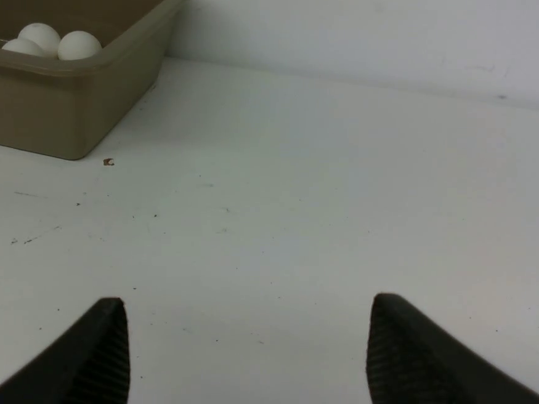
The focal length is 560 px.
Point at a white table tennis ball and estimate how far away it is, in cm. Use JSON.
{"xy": [38, 32], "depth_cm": 52.1}
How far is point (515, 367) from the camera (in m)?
0.302
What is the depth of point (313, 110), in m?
0.522
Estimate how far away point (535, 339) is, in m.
0.319
